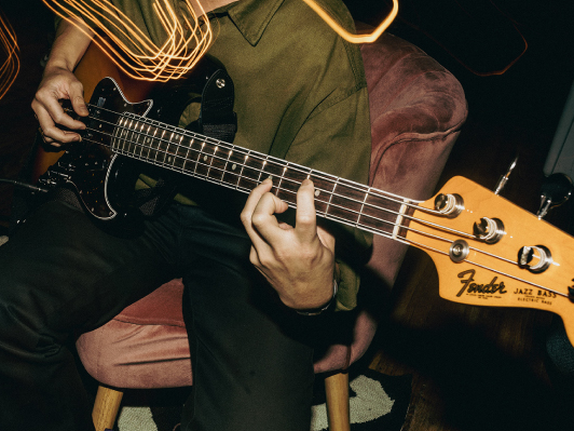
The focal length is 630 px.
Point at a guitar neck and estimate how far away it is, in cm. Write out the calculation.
Location: (259, 170)
Edges: (114, 129), (404, 217)
Apparent size = √((404 - 114)² + (217 - 129)²) = 303 px
Physical size ≈ 45.1 cm
Distance from the camera = focal length · physical size / apparent size = 630 · 45.1 / 303 = 93.8 cm
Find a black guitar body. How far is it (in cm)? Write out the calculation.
Location: (119, 170)
Edges: (69, 198), (212, 59)
Apparent size = √((212 - 69)² + (198 - 59)²) = 199 px
Physical size ≈ 35.1 cm
Distance from the camera = focal length · physical size / apparent size = 630 · 35.1 / 199 = 111.1 cm
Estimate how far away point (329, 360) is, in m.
1.042
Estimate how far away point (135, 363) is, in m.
0.995
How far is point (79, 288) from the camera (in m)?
0.992
